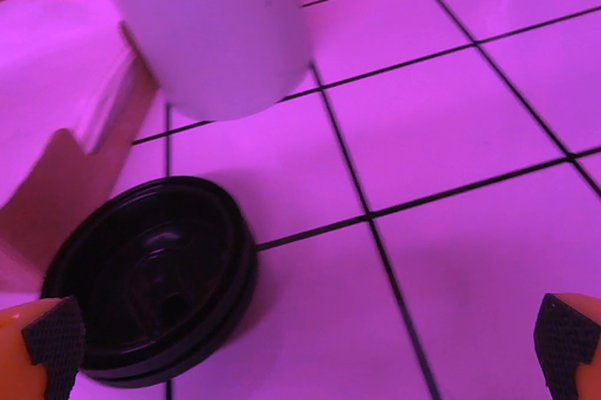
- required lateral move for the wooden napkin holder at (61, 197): left
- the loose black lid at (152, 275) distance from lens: 202 mm
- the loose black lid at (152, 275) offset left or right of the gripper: left 65 mm
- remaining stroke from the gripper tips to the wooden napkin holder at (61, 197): 122 mm
